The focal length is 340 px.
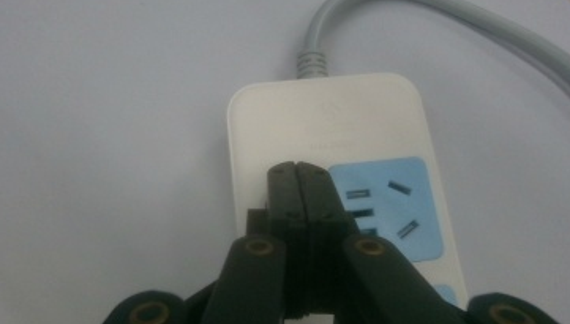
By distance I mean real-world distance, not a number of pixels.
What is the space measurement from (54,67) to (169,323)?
143 millimetres

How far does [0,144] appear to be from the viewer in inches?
5.33

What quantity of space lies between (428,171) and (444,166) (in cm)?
4.0

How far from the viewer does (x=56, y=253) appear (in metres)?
0.13

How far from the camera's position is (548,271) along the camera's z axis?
0.483ft

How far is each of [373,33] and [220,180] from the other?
10.1 centimetres

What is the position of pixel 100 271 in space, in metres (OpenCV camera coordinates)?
(-0.072, 0.042, 0.128)

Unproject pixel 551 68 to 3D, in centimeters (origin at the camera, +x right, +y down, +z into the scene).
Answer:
(12.7, -4.4, 17.2)

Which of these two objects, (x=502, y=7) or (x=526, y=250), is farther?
(x=502, y=7)

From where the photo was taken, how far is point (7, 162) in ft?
0.44

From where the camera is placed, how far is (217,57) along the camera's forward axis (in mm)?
156

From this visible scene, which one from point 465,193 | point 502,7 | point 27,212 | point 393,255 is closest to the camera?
point 393,255

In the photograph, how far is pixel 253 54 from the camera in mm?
159

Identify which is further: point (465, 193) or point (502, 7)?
point (502, 7)

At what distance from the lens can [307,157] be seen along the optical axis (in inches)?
4.62

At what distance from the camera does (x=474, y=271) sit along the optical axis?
0.14 meters

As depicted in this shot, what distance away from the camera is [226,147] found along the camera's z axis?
0.478 ft

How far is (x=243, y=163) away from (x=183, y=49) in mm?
73

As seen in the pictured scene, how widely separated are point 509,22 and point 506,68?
22mm

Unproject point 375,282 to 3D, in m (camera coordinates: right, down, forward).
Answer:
(0.016, 0.021, 0.062)

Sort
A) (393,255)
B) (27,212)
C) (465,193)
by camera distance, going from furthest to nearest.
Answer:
(465,193) > (27,212) > (393,255)

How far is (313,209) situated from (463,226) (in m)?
0.10
